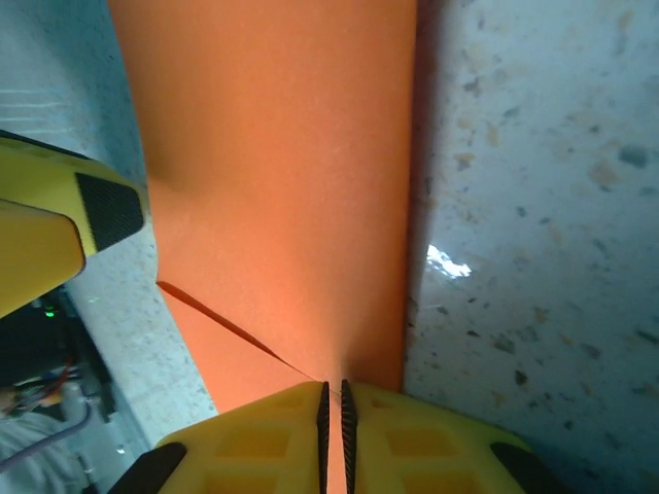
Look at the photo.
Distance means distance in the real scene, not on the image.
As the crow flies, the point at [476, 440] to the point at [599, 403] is 18 millimetres.
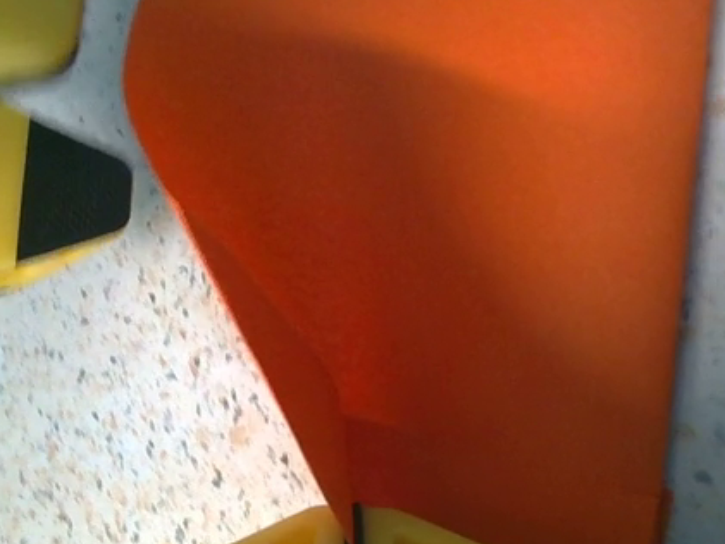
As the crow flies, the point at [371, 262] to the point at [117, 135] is 97 millimetres.
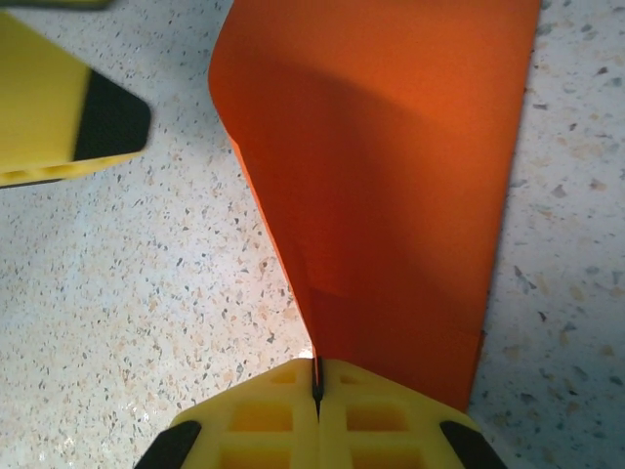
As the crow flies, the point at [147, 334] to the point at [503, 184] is 151 millimetres.
